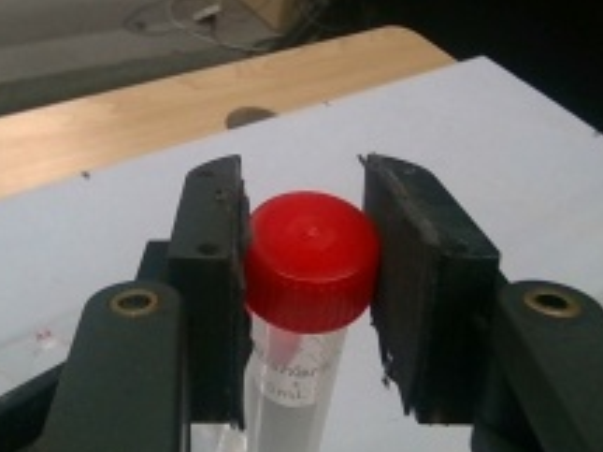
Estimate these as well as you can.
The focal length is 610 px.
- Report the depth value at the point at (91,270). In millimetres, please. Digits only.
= 322
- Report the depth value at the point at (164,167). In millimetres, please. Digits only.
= 391
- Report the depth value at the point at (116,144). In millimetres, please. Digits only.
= 426
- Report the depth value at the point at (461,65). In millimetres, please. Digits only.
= 566
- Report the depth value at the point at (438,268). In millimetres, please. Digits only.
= 77
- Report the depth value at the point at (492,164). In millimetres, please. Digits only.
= 468
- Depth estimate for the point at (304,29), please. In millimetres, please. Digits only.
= 1599
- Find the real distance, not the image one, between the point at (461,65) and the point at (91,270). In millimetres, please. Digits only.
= 394
